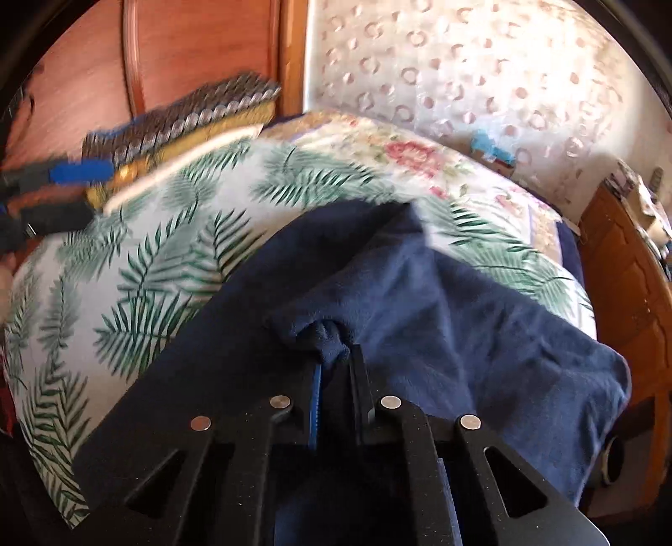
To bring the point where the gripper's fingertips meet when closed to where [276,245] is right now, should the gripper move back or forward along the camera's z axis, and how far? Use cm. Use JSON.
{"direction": "forward", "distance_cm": 2.9}

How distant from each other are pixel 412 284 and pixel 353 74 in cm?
203.9

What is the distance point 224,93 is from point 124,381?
1.211ft

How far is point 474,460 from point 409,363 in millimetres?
67

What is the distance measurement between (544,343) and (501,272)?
0.084 m

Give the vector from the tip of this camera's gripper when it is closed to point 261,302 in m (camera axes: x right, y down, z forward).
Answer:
(-0.041, -0.029, 0.010)

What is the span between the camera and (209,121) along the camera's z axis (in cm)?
24.4

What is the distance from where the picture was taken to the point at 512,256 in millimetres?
224

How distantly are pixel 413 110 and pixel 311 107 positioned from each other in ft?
2.823

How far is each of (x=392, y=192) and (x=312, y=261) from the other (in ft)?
0.524

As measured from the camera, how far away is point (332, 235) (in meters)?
0.159

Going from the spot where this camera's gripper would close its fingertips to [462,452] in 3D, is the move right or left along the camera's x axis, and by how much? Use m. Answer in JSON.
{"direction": "right", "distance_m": 0.033}

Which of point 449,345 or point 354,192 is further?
point 354,192

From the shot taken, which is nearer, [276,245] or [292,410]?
[292,410]

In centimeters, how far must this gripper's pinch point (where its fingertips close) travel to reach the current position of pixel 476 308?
9.8

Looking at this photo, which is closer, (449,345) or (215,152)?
(449,345)

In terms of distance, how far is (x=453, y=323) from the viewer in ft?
0.467

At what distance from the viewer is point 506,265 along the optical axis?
214mm

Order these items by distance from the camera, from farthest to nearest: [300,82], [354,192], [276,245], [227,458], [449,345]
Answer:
[300,82] → [354,192] → [276,245] → [449,345] → [227,458]

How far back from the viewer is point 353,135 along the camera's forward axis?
3.208ft

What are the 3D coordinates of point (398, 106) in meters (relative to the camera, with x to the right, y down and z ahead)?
(0.447, -1.284, 1.481)

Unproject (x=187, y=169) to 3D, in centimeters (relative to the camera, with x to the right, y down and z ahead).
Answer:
(-18.0, -14.6, 26.0)

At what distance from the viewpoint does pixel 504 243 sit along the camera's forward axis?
23.6 cm

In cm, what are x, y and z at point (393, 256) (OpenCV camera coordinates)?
(3.0, -1.7, 13.1)

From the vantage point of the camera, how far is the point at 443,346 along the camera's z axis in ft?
0.402

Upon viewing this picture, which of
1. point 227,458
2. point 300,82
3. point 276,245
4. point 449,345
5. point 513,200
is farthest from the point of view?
point 300,82

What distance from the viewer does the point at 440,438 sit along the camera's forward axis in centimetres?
6.2
